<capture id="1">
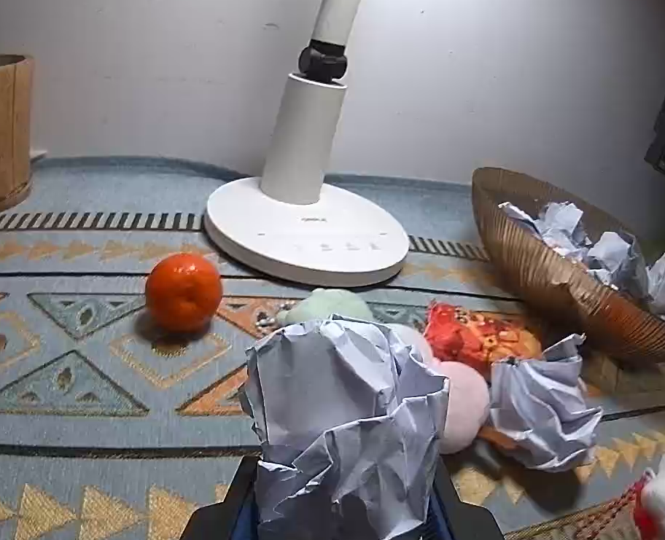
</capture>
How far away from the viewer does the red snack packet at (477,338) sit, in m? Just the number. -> 0.252
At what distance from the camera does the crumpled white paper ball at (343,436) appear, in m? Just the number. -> 0.086
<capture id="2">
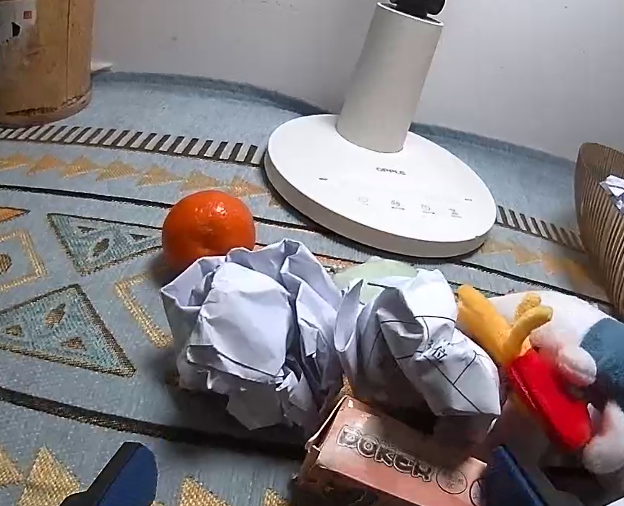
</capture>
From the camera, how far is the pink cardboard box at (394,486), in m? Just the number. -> 0.100
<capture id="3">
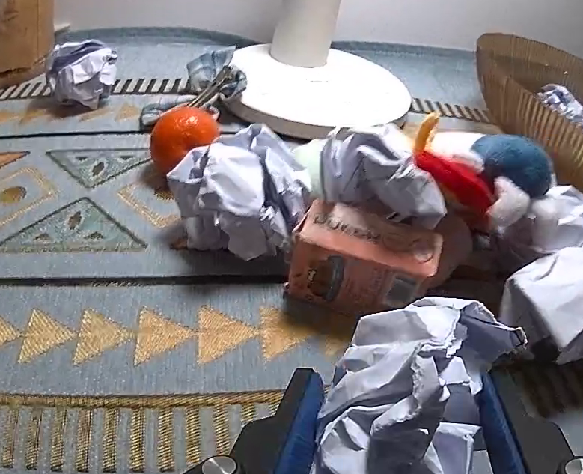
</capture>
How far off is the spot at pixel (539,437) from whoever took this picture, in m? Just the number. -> 0.076
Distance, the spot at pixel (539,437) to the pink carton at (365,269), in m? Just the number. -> 0.108
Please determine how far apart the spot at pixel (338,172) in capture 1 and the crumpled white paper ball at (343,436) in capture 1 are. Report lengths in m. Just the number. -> 0.380
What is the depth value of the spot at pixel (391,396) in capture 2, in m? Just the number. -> 0.114
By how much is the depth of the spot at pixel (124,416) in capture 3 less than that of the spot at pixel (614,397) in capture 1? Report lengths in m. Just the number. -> 0.119
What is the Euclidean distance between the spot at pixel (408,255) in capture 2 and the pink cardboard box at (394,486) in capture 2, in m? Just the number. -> 0.158
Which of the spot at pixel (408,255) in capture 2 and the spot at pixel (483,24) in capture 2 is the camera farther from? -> spot at pixel (483,24) in capture 2
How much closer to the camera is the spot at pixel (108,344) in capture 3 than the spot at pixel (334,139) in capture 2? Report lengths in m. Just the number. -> 0.127
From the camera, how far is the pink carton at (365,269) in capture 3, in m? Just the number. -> 0.178
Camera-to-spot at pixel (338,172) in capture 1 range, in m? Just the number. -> 0.442
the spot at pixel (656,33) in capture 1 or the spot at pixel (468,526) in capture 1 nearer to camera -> spot at pixel (468,526) in capture 1
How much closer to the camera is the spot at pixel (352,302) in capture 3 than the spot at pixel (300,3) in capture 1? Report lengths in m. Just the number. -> 0.148
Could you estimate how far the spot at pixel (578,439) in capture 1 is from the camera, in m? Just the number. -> 0.170
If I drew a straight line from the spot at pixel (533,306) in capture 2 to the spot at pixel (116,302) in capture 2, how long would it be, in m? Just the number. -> 0.160
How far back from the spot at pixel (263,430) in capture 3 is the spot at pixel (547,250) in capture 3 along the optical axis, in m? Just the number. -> 0.100
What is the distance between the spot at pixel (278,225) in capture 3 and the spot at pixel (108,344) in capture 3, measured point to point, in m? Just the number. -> 0.088
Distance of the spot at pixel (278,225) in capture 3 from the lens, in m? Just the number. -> 0.197
